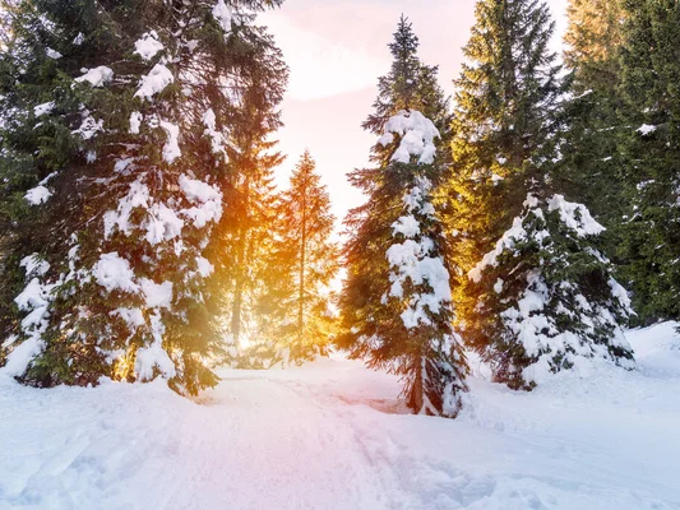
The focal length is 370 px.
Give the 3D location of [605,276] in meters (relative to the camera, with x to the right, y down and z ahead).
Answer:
(8.80, 0.70, 12.25)

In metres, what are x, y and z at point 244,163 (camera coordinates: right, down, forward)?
(-2.73, -2.61, 10.76)

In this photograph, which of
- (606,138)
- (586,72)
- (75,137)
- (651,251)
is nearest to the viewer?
(75,137)

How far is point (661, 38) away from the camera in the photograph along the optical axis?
13116 millimetres

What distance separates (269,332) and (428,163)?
16.9 meters

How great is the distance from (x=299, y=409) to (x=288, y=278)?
1464 centimetres

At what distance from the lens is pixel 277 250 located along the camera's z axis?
2462cm

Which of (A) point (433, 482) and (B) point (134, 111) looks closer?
(A) point (433, 482)

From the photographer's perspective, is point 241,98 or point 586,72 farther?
point 586,72

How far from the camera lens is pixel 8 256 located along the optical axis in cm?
794

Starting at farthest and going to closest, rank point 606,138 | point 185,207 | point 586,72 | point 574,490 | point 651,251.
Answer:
point 586,72
point 606,138
point 651,251
point 185,207
point 574,490

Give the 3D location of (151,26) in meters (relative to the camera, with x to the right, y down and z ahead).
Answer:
(-4.59, -5.57, 9.18)

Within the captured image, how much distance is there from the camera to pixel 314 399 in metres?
11.6

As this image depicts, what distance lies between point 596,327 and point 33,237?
1526 cm

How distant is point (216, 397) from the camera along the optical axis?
1068cm

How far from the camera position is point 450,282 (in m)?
11.3

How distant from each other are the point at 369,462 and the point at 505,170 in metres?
11.0

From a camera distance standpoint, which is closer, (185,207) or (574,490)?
(574,490)

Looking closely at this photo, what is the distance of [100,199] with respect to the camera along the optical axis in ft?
27.9

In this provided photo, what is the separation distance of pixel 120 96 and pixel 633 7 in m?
19.5

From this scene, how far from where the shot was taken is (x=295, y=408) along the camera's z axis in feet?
32.7

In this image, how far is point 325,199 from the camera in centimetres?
2491

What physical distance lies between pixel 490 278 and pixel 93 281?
455 inches
